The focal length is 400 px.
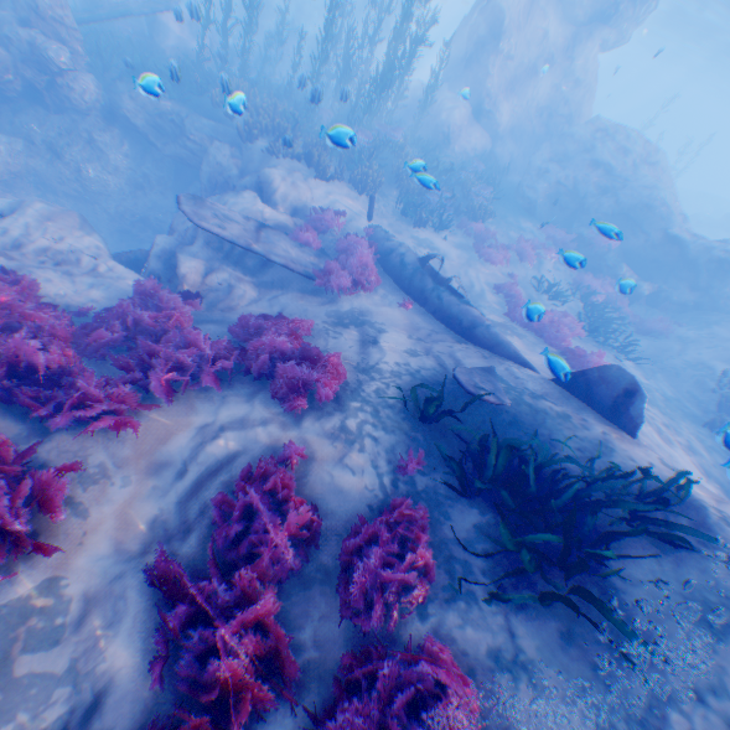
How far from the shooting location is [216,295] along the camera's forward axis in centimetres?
955

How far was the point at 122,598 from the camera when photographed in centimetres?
353

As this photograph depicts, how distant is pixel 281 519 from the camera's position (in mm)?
4399

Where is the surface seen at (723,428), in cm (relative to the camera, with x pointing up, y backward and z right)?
(-106, -669, 601)

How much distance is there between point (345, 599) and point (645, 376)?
14580mm

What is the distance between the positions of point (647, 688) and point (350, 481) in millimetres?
3464

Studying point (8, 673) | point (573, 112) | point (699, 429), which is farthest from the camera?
point (573, 112)

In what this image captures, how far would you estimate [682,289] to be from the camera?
17.5 m

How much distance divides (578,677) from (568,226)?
69.3 ft

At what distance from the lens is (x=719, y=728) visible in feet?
11.1

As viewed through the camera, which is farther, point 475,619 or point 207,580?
point 475,619

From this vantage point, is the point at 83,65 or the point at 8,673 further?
the point at 83,65

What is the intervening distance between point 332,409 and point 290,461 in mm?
1151

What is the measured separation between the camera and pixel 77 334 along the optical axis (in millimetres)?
6296

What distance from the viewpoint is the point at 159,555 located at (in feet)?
12.9

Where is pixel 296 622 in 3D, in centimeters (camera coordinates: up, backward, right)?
(-256, -393, -68)

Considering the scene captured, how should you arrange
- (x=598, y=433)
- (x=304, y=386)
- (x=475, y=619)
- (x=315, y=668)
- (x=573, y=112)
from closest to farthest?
(x=315, y=668)
(x=475, y=619)
(x=304, y=386)
(x=598, y=433)
(x=573, y=112)

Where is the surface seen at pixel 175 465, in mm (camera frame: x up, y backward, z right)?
(-1201, -4732, -2273)

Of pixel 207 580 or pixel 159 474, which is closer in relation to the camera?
pixel 207 580

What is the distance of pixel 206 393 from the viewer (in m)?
5.87

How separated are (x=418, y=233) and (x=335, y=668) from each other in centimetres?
1487

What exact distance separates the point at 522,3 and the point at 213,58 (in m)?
15.0

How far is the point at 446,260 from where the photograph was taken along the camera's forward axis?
15.0 metres
